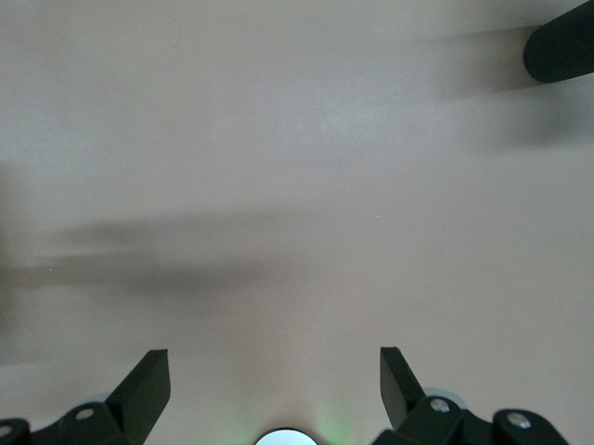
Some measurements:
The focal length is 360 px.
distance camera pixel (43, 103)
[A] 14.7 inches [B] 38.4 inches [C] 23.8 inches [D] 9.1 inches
[C]
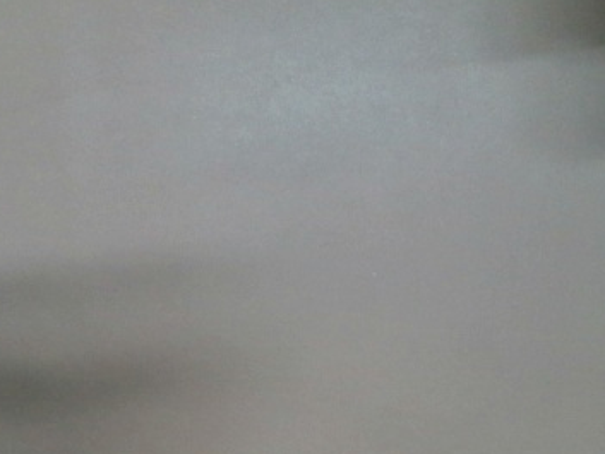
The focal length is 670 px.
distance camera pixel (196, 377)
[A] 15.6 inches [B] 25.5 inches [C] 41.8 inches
[B]
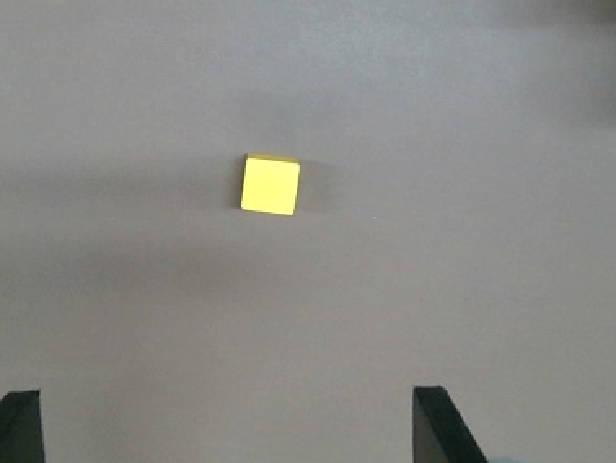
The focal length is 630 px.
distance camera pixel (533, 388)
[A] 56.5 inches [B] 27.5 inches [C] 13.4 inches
[B]
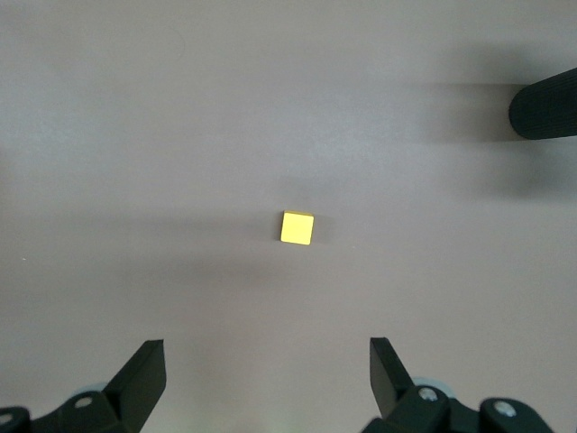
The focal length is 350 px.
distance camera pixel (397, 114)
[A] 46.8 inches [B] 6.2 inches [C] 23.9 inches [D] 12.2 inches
[C]
